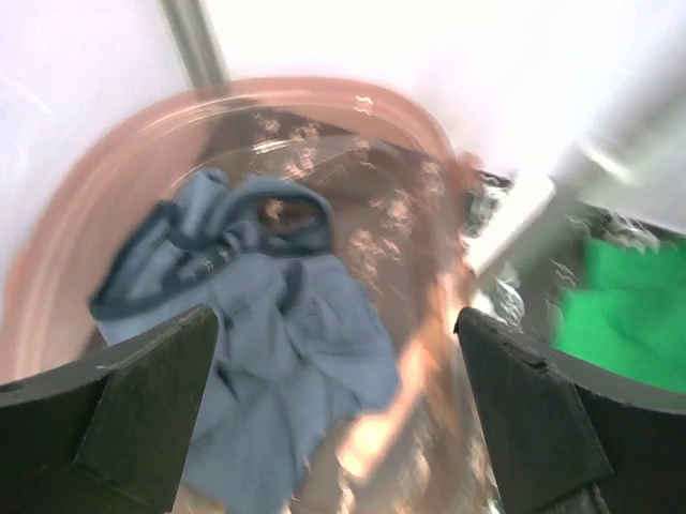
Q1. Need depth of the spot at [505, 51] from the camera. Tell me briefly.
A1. Seen from the camera, the spot at [505, 51] lies at a depth of 0.356 meters.

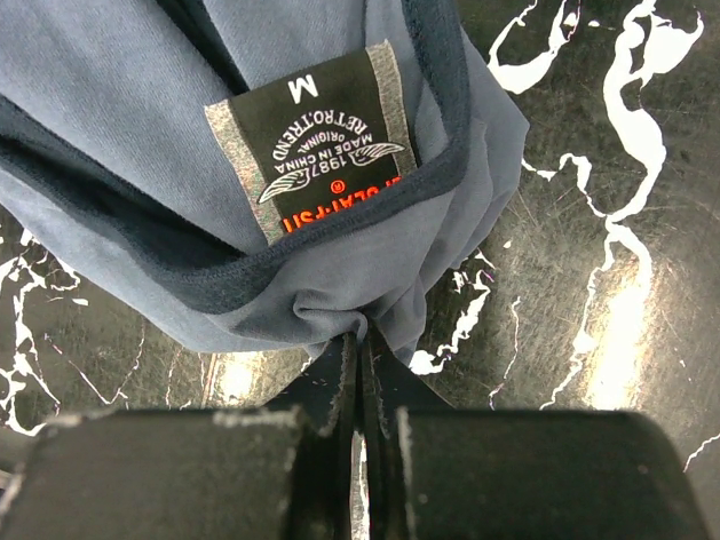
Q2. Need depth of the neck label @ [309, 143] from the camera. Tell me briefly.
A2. Seen from the camera, the neck label @ [309, 143] lies at a depth of 0.100 meters.

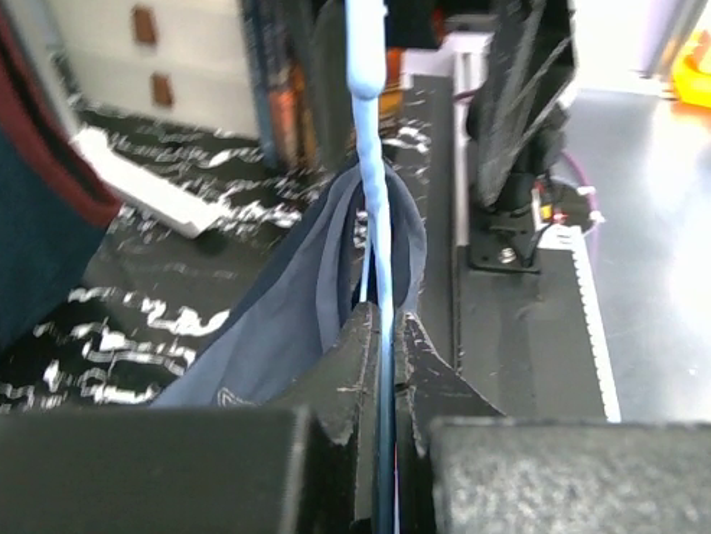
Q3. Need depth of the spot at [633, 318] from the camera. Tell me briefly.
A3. Seen from the camera, the spot at [633, 318] lies at a depth of 0.499 meters.

